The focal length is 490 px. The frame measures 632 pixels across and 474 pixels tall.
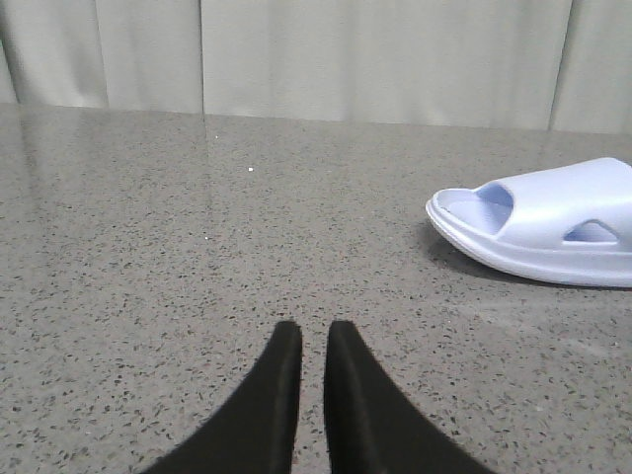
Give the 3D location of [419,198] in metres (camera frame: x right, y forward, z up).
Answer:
(0.085, 0.403, 0.015)

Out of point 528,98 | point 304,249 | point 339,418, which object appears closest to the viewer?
point 339,418

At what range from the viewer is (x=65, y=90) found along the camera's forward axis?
24.28 inches

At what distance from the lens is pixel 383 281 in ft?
0.944

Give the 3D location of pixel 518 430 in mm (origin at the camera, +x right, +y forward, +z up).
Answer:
(80, 195, -84)

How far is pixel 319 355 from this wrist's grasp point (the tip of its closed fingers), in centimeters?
11.7

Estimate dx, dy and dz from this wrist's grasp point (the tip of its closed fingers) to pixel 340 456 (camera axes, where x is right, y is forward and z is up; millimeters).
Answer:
(5, -29, -10)

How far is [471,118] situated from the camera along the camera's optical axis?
0.620 m

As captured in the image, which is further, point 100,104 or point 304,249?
point 100,104

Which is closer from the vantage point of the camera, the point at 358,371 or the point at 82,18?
the point at 358,371

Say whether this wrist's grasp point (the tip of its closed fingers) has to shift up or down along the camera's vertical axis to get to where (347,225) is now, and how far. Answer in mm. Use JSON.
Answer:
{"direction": "up", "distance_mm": 27}

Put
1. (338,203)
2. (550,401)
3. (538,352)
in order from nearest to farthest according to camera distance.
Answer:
1. (550,401)
2. (538,352)
3. (338,203)

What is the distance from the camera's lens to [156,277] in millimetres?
281

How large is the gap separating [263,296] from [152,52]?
0.432 meters

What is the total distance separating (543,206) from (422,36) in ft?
1.186

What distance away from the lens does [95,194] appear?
0.383m

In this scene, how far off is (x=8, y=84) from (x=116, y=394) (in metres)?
0.569

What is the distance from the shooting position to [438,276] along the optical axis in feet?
0.968

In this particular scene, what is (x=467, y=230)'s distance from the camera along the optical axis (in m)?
0.289

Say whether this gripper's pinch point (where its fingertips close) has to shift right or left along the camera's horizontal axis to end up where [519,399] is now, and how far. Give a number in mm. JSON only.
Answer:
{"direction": "right", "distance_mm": 87}

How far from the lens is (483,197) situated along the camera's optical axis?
0.346 metres

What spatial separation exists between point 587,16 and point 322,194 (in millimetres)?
405

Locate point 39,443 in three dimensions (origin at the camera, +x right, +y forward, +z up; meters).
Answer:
(-0.102, 0.180, -0.083)

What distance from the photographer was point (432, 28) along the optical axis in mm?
579

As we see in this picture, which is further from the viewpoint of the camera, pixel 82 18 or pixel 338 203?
pixel 82 18

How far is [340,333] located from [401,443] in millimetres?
37

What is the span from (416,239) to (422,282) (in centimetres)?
5.6
